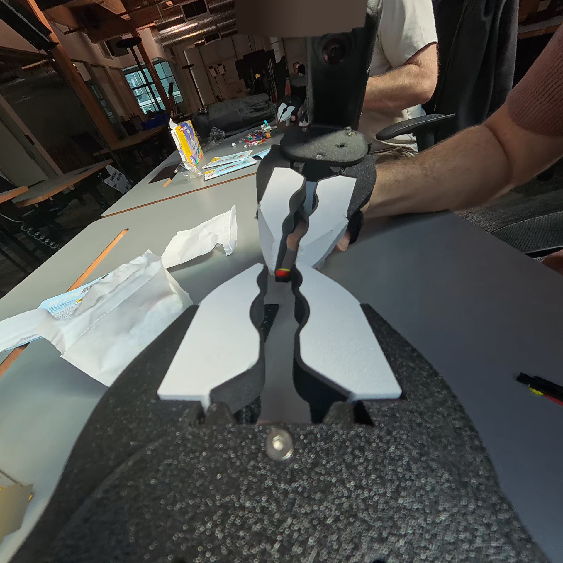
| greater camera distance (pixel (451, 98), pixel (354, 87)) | pixel (451, 98) |
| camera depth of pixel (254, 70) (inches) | 151.8 |
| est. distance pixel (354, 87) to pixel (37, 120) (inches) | 267.3 |
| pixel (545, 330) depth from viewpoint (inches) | 6.7 |
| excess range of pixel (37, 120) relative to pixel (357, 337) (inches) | 168.0 |
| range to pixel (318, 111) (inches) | 7.8 |
